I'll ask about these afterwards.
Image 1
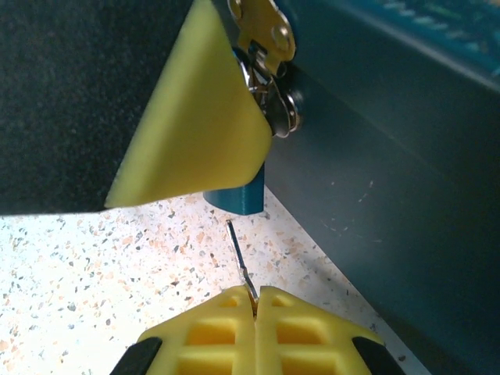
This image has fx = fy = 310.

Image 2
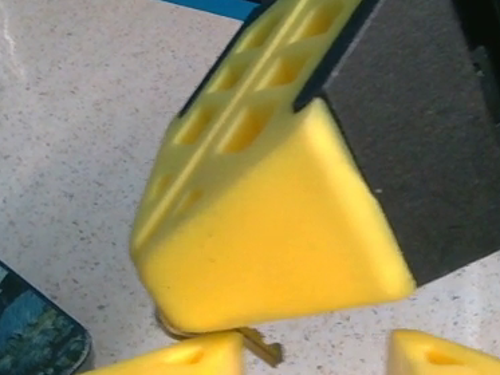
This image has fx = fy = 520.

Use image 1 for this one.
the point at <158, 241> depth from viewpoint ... 14.1 cm.
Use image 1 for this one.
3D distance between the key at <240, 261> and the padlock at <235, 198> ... 5.7 cm.
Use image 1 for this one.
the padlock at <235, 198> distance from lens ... 7.8 cm.
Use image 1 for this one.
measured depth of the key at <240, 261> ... 12.8 cm.
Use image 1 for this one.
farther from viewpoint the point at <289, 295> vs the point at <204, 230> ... The point at <204, 230>.
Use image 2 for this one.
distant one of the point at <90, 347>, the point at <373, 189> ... The point at <90, 347>.
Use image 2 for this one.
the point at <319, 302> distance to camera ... 8.0 cm.
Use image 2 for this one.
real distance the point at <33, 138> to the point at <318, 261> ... 42.5 cm.
